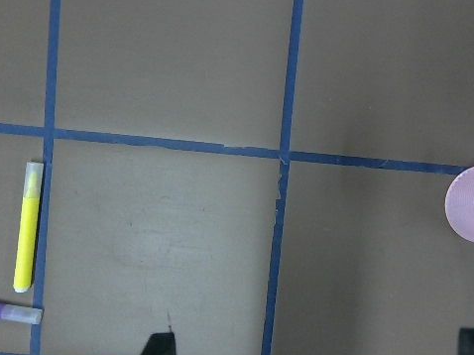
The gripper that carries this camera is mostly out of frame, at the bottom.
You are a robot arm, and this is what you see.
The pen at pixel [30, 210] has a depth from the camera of 0.461 m.
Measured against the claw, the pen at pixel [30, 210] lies left.
